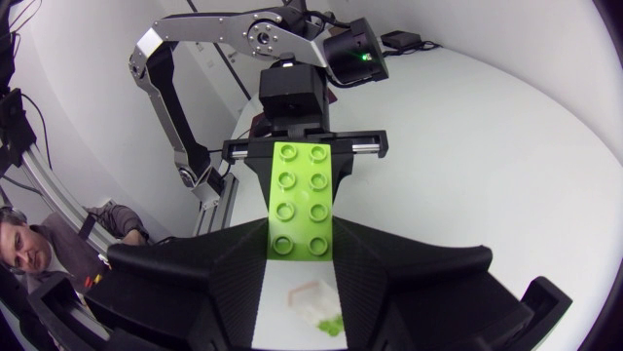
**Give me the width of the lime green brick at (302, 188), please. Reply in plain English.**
The lime green brick at (302, 188) measures 3.2 cm across.

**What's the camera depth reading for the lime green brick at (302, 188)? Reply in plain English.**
In this image, the depth of the lime green brick at (302, 188) is roughly 11.8 cm.

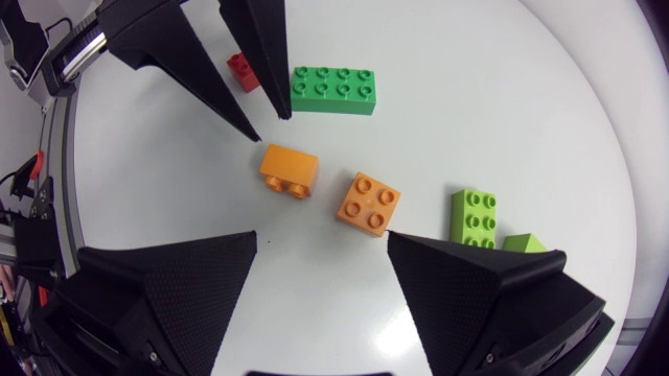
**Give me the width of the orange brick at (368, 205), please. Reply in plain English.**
The orange brick at (368, 205) measures 3.0 cm across.

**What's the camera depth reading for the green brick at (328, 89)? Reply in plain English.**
In this image, the depth of the green brick at (328, 89) is roughly 16.4 cm.

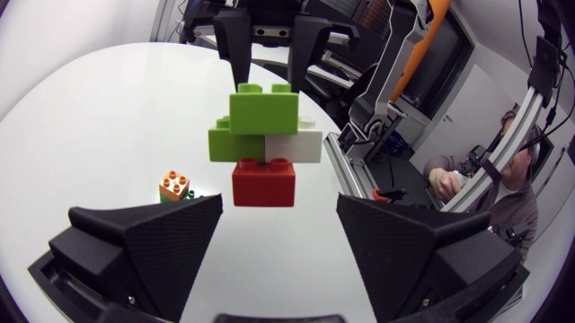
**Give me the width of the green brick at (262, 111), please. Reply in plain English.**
The green brick at (262, 111) measures 1.9 cm across.

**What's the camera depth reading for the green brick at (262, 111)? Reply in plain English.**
In this image, the depth of the green brick at (262, 111) is roughly 9.5 cm.

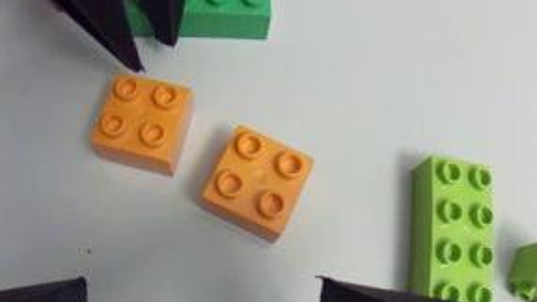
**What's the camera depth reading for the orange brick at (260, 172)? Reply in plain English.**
In this image, the depth of the orange brick at (260, 172) is roughly 15.1 cm.

